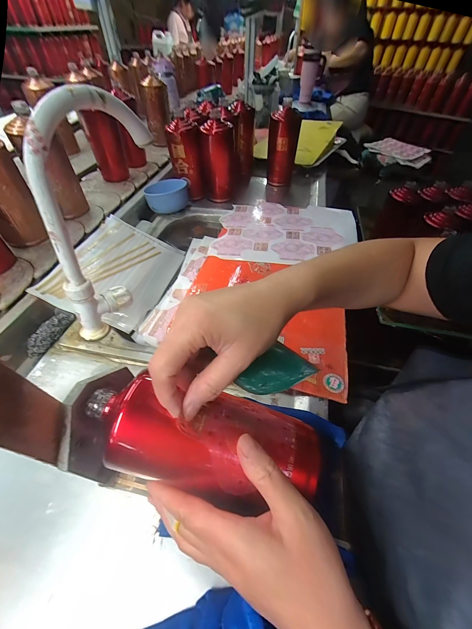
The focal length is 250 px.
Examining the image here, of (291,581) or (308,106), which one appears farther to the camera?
(308,106)

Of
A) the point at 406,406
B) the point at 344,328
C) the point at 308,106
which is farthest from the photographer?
the point at 308,106

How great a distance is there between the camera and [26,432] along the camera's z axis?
0.177 metres

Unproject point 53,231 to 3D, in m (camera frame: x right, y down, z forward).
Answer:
(-0.210, -0.095, 0.288)

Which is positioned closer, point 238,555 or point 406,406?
point 238,555

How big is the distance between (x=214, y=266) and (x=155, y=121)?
588mm

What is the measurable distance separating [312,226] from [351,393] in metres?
0.368

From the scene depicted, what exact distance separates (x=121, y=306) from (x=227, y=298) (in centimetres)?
27.2

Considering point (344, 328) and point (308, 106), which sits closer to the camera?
point (344, 328)

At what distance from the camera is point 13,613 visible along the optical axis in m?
0.216

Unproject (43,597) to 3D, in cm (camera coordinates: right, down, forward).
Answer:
(-17.1, 25.1, 22.3)

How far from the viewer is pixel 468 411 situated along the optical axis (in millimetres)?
193

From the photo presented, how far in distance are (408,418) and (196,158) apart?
642 millimetres

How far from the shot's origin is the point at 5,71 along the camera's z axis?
64.9cm

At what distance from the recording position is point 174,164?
0.616 metres

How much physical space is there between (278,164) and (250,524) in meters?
0.778

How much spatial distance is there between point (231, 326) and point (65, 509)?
0.917 ft

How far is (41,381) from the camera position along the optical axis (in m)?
0.355

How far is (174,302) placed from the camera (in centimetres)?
48.1

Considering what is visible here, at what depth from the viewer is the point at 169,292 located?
1.631 ft

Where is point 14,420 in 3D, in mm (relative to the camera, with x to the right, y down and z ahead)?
(-148, 71, 168)

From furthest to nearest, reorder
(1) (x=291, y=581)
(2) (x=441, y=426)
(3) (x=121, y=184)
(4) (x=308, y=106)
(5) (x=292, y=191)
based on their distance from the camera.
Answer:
1. (4) (x=308, y=106)
2. (5) (x=292, y=191)
3. (3) (x=121, y=184)
4. (2) (x=441, y=426)
5. (1) (x=291, y=581)

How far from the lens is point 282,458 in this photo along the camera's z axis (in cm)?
19.9
